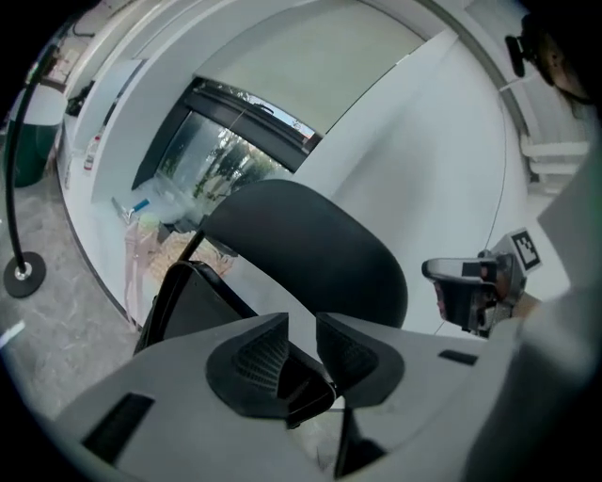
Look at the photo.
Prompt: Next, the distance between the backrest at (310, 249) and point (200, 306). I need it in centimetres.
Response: 27 cm

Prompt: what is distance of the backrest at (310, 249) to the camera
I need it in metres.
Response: 0.25 m

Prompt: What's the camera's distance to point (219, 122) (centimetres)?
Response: 50 cm

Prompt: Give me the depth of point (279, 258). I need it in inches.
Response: 10 in

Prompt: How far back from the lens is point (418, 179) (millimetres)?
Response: 306 mm

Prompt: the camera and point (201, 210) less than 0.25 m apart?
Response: No

